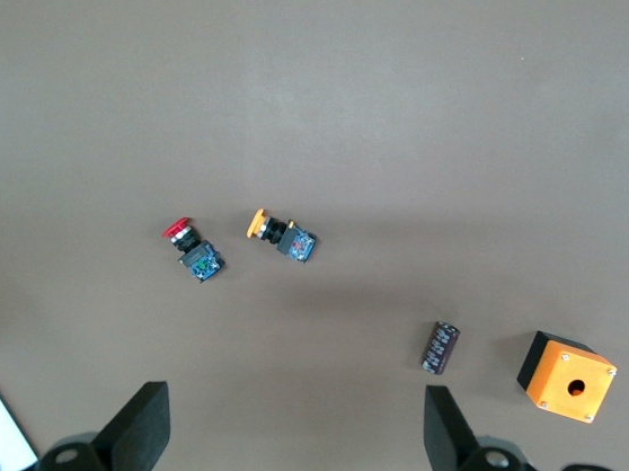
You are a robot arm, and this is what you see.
From the camera, how far is the table at (294, 440) (centimetres)? 60.3 cm
From the camera, how far is the spot at (400, 206) (centimetres)? 53.8 cm
From the camera, how far is the spot at (470, 61) (centimetres)? 50.3 cm
From the camera, how far is the spot at (283, 61) (centimetres)? 51.6 cm
From the camera, how far is the spot at (52, 214) (centimetres)? 56.5 cm
From the camera, how far is the spot at (357, 158) (centimetres)? 53.0 cm
Give me the depth of the spot at (524, 195). (Unit: centimetres) 52.7 cm
